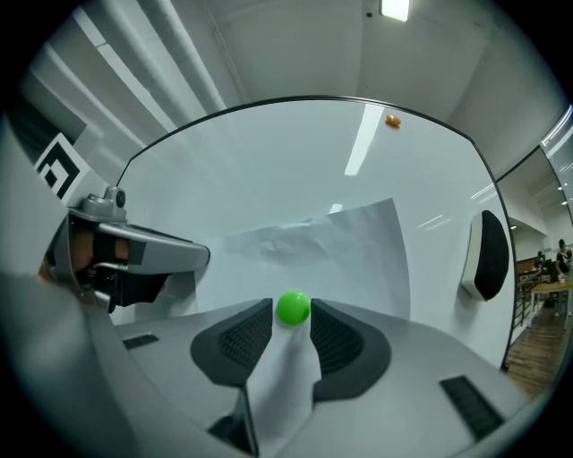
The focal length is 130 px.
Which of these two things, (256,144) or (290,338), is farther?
(256,144)

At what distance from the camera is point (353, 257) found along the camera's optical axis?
11.9 centimetres

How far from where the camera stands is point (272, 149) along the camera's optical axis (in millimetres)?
178

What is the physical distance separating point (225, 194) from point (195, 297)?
0.434 ft

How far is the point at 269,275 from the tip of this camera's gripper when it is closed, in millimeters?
31

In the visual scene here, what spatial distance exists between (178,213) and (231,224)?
0.10 meters

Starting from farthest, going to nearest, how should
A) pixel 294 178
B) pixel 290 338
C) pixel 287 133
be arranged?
pixel 287 133, pixel 294 178, pixel 290 338

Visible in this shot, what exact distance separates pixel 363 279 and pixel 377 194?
0.10 m

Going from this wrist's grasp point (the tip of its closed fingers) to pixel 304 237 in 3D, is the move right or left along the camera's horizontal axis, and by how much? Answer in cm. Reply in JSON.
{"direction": "right", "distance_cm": 2.3}

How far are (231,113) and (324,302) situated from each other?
0.40m

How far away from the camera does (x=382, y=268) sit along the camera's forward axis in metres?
0.11

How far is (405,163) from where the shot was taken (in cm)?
14.3

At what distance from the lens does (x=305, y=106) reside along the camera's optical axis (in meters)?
0.21

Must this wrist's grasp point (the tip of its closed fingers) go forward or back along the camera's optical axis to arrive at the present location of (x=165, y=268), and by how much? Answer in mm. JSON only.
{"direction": "back", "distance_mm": 21}

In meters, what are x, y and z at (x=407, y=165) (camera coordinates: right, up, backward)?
(0.167, 0.090, -0.141)

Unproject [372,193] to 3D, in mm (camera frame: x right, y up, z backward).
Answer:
(95, 42, -137)

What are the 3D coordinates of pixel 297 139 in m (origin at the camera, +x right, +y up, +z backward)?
(0.014, 0.136, -0.178)

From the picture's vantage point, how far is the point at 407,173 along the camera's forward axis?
0.451ft

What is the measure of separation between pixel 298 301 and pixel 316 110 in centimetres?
30.3

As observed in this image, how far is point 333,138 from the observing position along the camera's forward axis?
170 mm

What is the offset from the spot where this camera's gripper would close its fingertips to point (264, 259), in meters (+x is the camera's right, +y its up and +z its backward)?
(-0.017, 0.024, -0.026)

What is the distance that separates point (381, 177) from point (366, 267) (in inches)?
4.38

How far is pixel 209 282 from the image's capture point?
13.2 cm

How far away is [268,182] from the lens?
160mm

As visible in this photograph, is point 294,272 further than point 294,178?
No

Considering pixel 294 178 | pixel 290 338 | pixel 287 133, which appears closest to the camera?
pixel 290 338

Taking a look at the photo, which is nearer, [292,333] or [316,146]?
[292,333]
